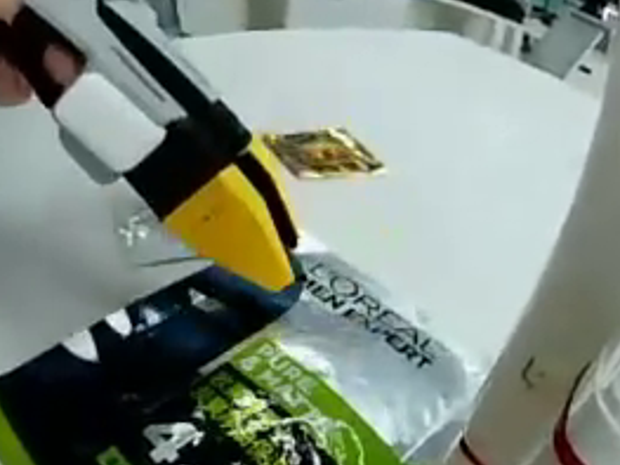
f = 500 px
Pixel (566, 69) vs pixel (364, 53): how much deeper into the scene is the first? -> Approximately 41.8 in
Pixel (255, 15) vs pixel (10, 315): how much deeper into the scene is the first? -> Approximately 130.6 in
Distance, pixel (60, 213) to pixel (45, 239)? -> Approximately 0.9 in
